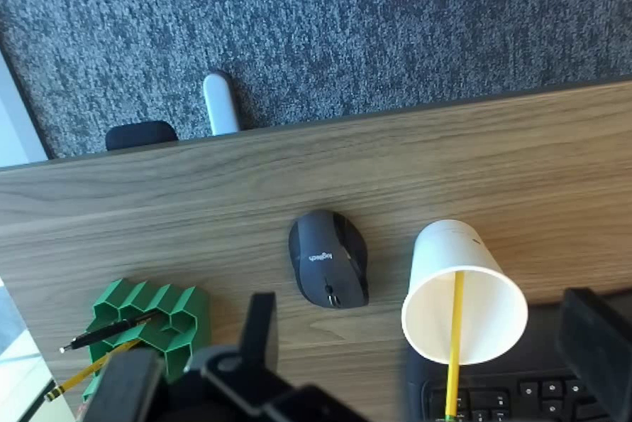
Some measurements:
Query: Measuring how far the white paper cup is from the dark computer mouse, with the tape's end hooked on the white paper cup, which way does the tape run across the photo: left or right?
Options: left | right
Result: left
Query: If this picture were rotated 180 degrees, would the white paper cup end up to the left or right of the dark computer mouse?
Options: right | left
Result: left
